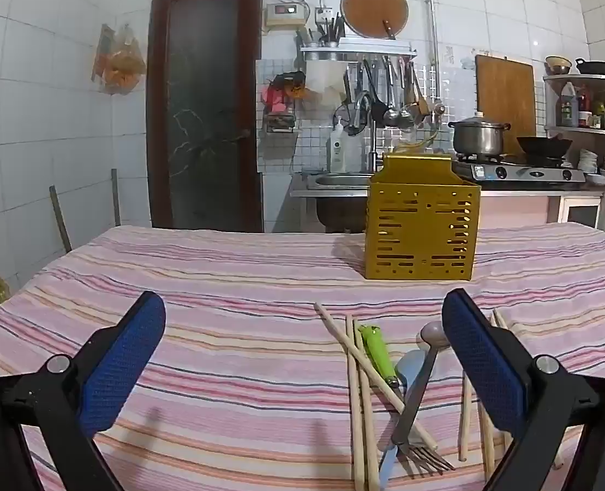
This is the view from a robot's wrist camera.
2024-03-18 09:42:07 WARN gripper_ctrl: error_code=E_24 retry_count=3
- what is distance of the point at 411,364 to the camera
Report lengths in cm. Tell me briefly.
- Close to 26.0 cm.
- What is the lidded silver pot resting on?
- The lidded silver pot is on the stove.
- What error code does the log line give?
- E_24
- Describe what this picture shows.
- A gripper's two blue-padded fingers reach over a striped tablecloth with utensils and a yellow slotted holder on it, with a kitchen in the background.
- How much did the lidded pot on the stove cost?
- Can't tell from the photo.
